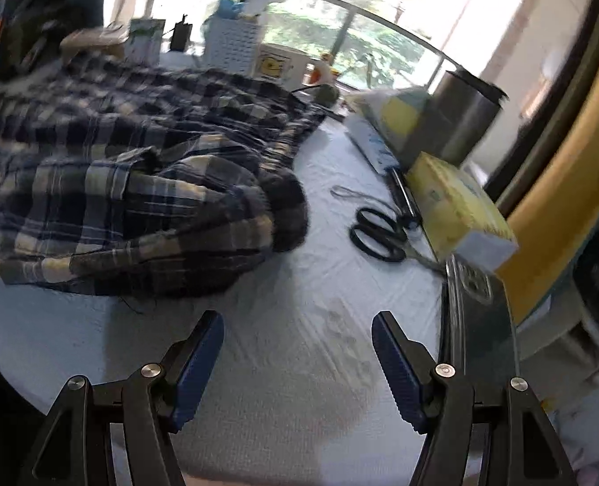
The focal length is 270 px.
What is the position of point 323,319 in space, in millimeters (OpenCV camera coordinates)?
(14, 45, 157)

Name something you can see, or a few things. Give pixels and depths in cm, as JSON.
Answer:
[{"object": "pants", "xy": [132, 178], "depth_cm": 11.8}, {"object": "yellow box", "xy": [460, 204], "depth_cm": 21.7}, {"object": "steel tumbler", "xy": [464, 116], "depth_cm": 24.9}]

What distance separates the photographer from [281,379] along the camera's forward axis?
0.410ft

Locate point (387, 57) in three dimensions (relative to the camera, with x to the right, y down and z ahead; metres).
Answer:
(0.665, -1.405, 1.640)

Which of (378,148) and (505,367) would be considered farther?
(378,148)

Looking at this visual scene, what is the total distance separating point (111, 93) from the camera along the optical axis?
26.3 centimetres

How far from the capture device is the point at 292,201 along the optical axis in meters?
0.140

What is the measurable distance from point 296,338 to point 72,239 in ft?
0.455

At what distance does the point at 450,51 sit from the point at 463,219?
87.84 inches

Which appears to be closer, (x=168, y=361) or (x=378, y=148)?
(x=168, y=361)

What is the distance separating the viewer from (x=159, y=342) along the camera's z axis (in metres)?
0.117

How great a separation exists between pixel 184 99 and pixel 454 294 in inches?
13.84

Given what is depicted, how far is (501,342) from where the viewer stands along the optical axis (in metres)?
0.162

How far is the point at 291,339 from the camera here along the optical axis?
5.61 inches

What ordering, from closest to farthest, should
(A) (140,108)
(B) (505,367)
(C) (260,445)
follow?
(C) (260,445) → (B) (505,367) → (A) (140,108)

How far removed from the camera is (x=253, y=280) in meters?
0.161

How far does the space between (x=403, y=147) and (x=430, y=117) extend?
0.063 meters

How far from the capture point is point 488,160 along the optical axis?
1.638 m
